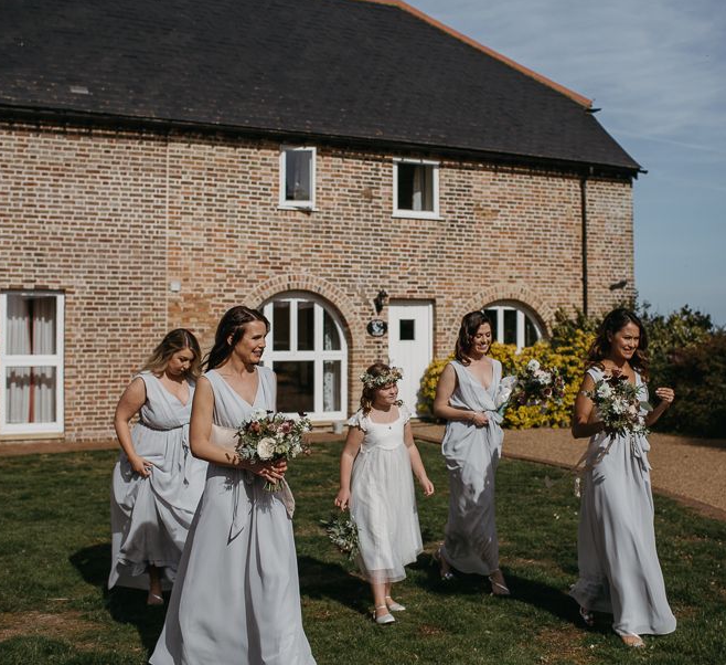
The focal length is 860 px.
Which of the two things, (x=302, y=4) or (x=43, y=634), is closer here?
(x=43, y=634)

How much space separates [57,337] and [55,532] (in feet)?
22.4

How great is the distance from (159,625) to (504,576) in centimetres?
281

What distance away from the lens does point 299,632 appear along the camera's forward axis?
4649 millimetres

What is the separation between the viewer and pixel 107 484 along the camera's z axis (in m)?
11.0

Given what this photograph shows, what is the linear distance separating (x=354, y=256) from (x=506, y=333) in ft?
12.6

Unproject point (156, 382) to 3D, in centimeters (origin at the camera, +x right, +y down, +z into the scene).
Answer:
(-155, 38, 639)

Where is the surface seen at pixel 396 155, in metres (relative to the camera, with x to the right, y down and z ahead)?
(0.66, -3.49, 16.83)

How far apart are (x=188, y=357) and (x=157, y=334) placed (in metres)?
8.86

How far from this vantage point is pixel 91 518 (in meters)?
9.06

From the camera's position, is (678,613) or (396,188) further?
(396,188)

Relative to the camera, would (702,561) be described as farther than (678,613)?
Yes

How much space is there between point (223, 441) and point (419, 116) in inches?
545

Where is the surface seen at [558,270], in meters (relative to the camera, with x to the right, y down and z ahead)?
(4.15, -1.32, 18.19)

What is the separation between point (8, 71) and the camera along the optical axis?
14.6 meters

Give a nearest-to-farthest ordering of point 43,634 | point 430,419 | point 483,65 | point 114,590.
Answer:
1. point 43,634
2. point 114,590
3. point 430,419
4. point 483,65

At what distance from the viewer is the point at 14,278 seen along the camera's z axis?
14.2 m

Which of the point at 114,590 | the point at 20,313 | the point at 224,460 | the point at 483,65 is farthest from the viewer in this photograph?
the point at 483,65

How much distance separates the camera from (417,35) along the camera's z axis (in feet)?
66.8

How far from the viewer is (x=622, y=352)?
228 inches

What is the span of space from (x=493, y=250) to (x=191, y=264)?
6241mm

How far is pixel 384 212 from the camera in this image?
1675 centimetres

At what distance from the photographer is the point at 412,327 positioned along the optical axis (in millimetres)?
17152
